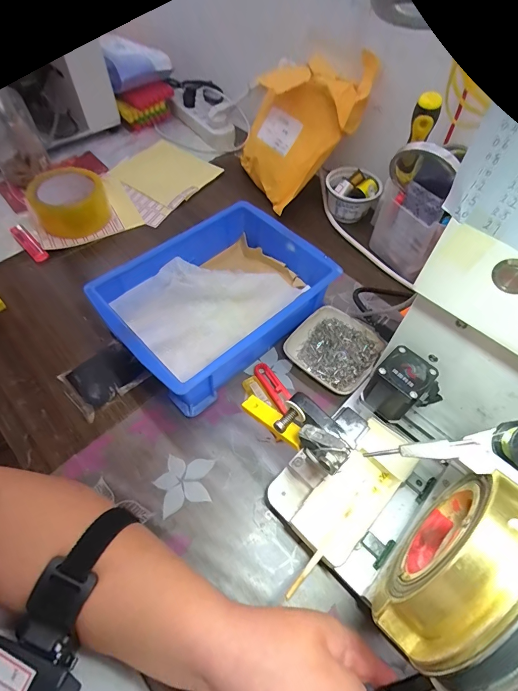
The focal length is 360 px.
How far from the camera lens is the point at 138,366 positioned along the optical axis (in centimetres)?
43.4

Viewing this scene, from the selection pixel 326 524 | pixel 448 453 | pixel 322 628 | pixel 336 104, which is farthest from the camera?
pixel 336 104

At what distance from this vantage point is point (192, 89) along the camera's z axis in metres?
0.671

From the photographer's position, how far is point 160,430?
1.293 feet

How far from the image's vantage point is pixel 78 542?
26.2 cm

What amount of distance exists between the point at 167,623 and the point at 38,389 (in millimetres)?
287

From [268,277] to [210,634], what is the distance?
1.222 ft

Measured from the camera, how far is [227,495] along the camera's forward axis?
0.355 metres

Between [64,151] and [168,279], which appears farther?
[64,151]

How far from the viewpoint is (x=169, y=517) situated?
1.130 feet

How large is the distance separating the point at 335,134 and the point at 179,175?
0.347 m

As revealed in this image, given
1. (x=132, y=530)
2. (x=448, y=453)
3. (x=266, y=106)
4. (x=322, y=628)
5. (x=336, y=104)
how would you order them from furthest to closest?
1. (x=266, y=106)
2. (x=336, y=104)
3. (x=132, y=530)
4. (x=322, y=628)
5. (x=448, y=453)

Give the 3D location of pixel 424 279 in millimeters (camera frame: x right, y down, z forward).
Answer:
(108, -43, 236)

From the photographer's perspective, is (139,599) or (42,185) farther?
(42,185)

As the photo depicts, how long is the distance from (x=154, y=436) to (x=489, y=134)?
14.50 inches

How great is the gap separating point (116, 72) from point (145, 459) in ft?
2.197

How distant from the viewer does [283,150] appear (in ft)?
1.810

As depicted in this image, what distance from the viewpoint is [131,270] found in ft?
1.406

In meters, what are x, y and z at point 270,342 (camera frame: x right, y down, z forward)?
(0.014, -0.003, 0.432)

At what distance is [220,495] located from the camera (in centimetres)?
35.5

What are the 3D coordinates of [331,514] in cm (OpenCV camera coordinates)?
(6.3, 14.8, 31.6)

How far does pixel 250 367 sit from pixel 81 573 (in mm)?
254
